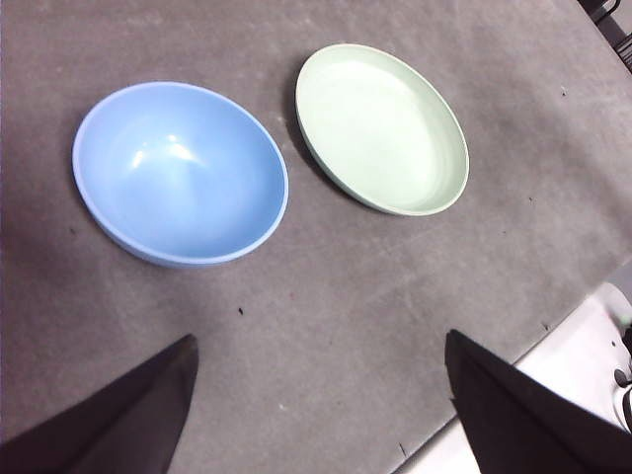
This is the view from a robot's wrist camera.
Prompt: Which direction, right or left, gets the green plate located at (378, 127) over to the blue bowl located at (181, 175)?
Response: left

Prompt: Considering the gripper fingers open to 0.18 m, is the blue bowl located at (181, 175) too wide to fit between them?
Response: no

